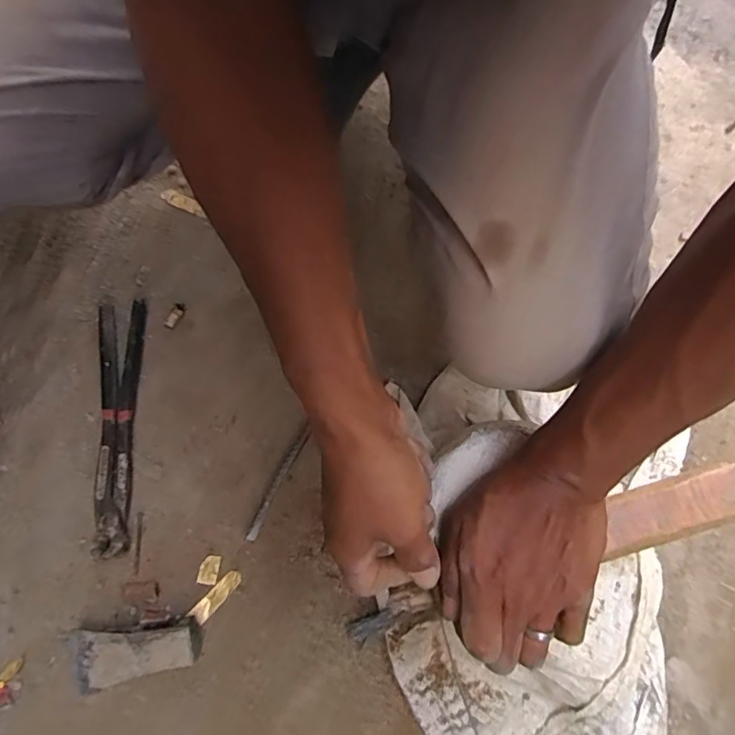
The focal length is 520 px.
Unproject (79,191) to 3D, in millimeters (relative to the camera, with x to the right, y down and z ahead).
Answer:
(-198, -121, 357)

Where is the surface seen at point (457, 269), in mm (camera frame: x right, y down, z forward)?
(51, -56, 295)

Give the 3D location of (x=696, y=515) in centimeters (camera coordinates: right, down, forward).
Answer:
(21.0, 9.4, 33.0)

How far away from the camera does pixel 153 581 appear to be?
1.501 feet

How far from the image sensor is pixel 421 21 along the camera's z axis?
0.355 m

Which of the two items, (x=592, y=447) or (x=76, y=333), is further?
(x=76, y=333)

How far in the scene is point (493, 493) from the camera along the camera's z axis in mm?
312

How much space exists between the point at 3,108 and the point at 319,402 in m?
0.258

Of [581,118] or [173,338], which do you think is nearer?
[581,118]

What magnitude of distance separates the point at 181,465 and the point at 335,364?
29.4cm

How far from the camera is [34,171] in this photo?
1.082ft

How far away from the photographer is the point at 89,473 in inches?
19.19

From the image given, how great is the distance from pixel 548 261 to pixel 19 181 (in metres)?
0.324

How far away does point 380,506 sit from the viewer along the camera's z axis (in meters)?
0.273

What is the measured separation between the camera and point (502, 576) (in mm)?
297

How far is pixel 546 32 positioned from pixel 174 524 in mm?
465

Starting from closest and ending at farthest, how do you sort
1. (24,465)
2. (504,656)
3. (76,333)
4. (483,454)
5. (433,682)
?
(504,656) < (483,454) < (433,682) < (24,465) < (76,333)

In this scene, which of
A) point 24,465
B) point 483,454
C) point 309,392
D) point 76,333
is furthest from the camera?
point 76,333

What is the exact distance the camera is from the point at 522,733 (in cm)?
41.4

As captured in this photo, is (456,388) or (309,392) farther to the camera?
(456,388)

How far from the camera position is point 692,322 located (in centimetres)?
22.1

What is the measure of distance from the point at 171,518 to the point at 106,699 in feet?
0.482

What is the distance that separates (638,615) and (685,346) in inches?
11.16
